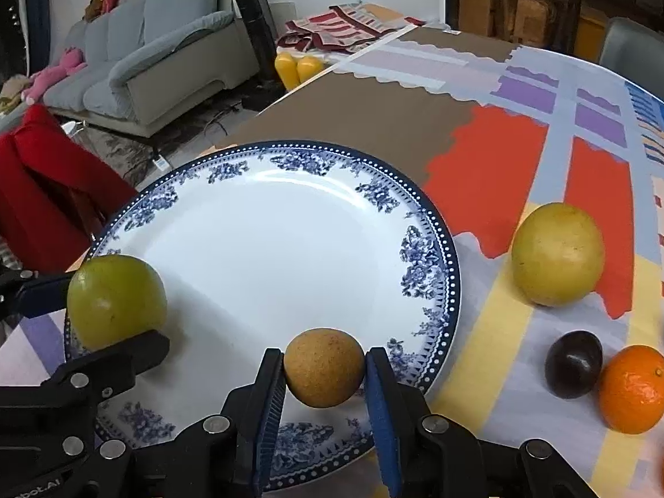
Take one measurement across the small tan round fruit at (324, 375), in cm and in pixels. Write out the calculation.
Real size ≈ 2.6 cm
Edge pixels: (324, 328), (324, 409)
Size in the image = 409 - 328 = 81 px
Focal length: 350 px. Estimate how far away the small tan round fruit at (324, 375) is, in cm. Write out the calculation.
Depth = focal length · real size / size in the image = 350 · 2.6 / 81 = 11.2 cm
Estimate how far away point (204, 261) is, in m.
0.191
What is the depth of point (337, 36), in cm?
107.5
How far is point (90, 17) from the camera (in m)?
2.117
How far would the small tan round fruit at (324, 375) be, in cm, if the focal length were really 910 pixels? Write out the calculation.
Depth = focal length · real size / size in the image = 910 · 2.6 / 81 = 29.2 cm
